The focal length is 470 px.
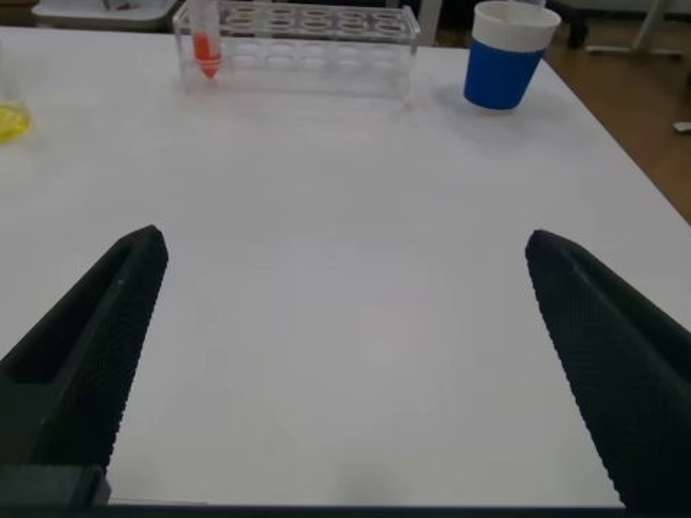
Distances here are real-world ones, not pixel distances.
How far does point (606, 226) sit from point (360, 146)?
0.21m

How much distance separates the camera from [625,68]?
8.753 ft

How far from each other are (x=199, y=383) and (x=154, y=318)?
2.29 inches

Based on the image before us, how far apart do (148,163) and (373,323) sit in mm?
245

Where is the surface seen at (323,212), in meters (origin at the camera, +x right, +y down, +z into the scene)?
(-0.018, -0.036, 0.361)

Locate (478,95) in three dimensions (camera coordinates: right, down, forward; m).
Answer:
(0.137, -0.169, 0.496)

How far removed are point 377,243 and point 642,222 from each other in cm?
21.9

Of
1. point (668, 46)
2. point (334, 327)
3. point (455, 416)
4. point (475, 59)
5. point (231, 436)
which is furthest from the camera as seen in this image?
point (668, 46)

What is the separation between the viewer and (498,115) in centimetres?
50.3

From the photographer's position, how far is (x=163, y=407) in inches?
9.20

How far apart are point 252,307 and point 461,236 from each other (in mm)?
165

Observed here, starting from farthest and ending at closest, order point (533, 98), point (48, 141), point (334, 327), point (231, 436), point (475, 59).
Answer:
point (533, 98), point (475, 59), point (48, 141), point (334, 327), point (231, 436)

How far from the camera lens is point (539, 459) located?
9.29 inches

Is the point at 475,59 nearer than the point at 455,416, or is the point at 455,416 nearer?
the point at 455,416

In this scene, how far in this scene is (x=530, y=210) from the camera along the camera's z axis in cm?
38.5

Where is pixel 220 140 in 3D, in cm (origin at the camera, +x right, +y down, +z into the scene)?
(-11.6, -11.0, 42.7)

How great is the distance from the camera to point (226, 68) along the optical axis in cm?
48.3

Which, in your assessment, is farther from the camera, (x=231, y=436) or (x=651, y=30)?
(x=651, y=30)

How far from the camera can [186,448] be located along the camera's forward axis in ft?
0.72

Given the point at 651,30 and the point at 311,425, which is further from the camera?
the point at 651,30

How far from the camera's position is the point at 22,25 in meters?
2.55

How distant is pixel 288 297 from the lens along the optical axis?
0.973ft

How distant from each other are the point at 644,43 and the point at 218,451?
131.86 inches
